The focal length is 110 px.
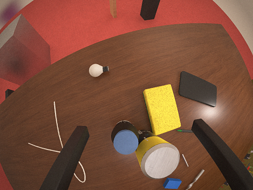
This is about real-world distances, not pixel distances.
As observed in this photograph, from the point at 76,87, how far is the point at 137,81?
0.514 ft

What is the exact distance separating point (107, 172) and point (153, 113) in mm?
189

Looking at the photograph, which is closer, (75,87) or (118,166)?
(118,166)

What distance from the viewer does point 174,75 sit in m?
0.271

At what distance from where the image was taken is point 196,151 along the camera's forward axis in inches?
9.20

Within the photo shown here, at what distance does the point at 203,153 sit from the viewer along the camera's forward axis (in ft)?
0.763

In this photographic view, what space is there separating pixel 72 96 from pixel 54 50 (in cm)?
138.5

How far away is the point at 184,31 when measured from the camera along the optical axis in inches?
12.12

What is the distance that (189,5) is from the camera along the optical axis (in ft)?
4.937

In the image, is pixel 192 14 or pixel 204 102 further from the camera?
pixel 192 14

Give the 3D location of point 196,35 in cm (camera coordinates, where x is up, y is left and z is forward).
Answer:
(23.4, -27.6, 31.0)

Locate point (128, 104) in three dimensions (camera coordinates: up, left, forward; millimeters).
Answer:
(-22, -4, 252)

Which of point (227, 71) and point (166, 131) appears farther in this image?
point (227, 71)

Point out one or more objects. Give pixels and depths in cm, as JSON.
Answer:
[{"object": "can", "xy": [156, 155], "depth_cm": 10.8}, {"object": "pen", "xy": [184, 130], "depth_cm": 23.7}, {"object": "block", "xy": [172, 183], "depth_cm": 20.1}, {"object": "sponge", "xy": [161, 109], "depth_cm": 22.8}, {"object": "bottle", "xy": [125, 137], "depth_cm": 11.9}, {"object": "phone", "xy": [197, 89], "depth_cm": 25.8}]

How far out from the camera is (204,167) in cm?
22.3

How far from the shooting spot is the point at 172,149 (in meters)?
0.109

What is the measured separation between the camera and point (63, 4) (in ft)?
4.493

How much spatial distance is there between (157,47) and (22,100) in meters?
0.473
